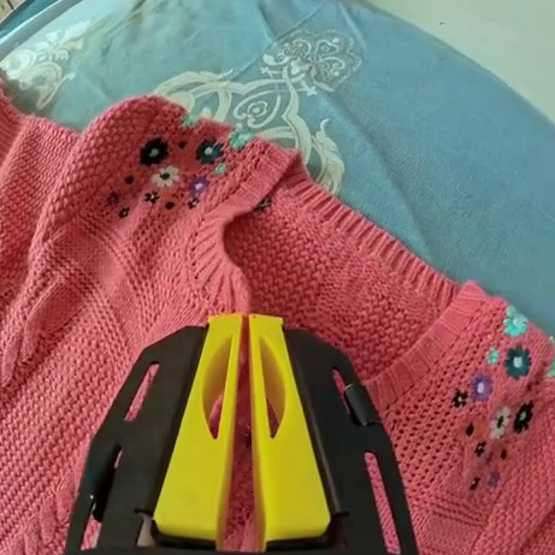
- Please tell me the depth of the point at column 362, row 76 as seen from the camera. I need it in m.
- 0.346 m from the camera.
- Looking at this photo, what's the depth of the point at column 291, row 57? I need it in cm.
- Its depth is about 34.9 cm.
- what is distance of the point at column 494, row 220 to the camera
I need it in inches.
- Somewhere near 11.4 in.
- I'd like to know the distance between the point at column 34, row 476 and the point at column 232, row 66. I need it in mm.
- It comes to 454 mm.
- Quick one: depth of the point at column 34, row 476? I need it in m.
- It's roughly 0.189 m from the lens.
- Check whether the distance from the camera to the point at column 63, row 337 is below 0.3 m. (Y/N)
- Y
